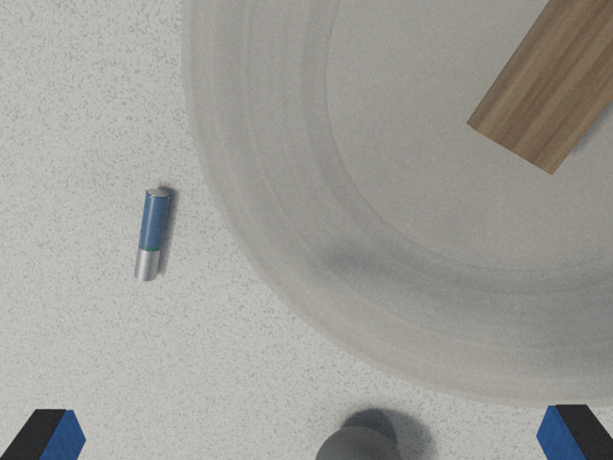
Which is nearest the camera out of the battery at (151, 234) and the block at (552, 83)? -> block
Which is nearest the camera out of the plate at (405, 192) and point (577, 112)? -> point (577, 112)
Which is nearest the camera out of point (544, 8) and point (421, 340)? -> point (544, 8)
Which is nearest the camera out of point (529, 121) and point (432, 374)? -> point (529, 121)
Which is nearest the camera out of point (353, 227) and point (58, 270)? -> point (353, 227)
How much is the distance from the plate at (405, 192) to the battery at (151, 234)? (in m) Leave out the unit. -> 0.114
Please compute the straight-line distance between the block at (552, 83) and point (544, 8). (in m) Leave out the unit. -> 0.035
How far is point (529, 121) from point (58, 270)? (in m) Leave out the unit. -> 0.229
